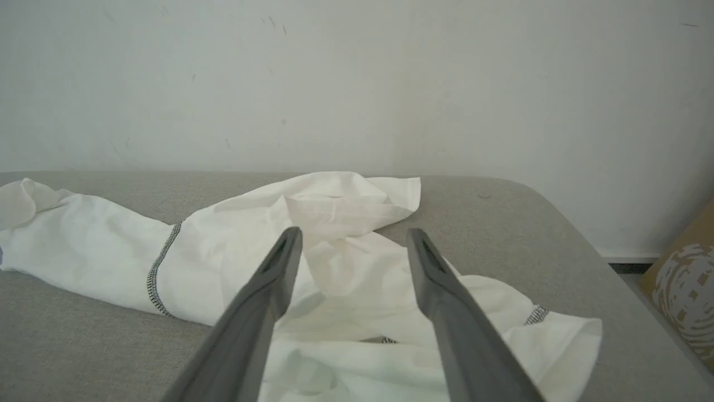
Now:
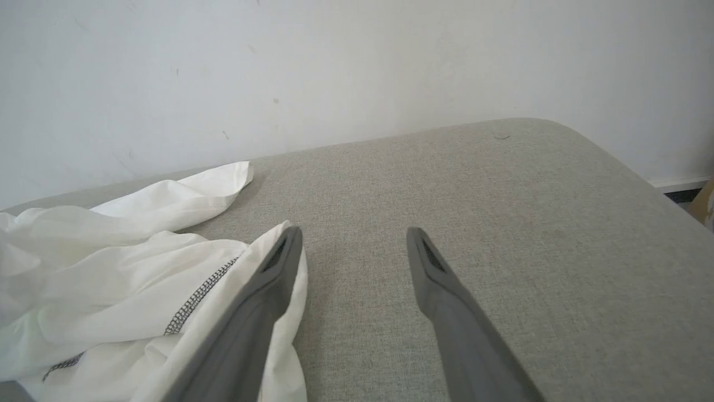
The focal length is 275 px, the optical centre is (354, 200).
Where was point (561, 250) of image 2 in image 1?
hidden
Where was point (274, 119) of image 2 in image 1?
[277, 138]
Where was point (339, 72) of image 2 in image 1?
[347, 108]
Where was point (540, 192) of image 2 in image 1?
[510, 254]
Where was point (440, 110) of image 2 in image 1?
[432, 158]
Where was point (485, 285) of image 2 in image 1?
hidden
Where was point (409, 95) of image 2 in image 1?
[407, 140]
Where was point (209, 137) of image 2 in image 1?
[210, 142]
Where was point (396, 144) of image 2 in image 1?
hidden
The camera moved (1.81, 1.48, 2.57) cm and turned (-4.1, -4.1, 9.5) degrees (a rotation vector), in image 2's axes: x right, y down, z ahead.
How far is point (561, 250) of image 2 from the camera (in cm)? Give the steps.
Match in image 1: hidden, so can't triangulate
Estimated depth ≈ 20.3 cm
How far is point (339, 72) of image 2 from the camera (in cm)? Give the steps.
Match in image 1: (347, 108)
Lens distortion: small
Corrected for the turn = (347, 108) rotated by (4.1, 4.1, -9.5) degrees = (350, 87)
Shift in y = 87 - 72 = 15 px
Pixels from centre = 87 - 200 = -113 px
Depth = (focal length · move down - pixels from centre · move ahead) / shift = (275 · 1.48 - (-113) · 2.57) / 15 = (407 - (-290.41)) / 15 = 697.41 / 15 = 46.5 cm
